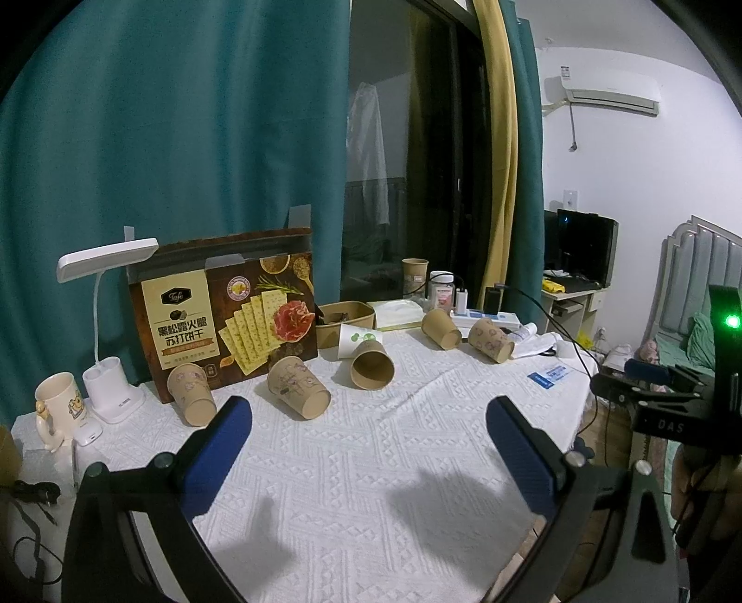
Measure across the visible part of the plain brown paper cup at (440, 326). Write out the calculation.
True size ~ 9.8 cm
Edge pixels: (426, 314), (459, 343)
Apparent size = sqrt((459 - 426)**2 + (343 - 314)**2) = 44 px
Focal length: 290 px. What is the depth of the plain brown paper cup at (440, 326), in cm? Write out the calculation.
Distance = focal length * true size / apparent size = 290 * 9.8 / 44 = 64.6 cm
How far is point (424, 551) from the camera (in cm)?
20.4
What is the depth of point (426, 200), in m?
1.262
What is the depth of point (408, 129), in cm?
116.4
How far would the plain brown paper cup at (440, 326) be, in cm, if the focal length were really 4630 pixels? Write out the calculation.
Distance = focal length * true size / apparent size = 4630 * 9.8 / 44 = 1031.2 cm
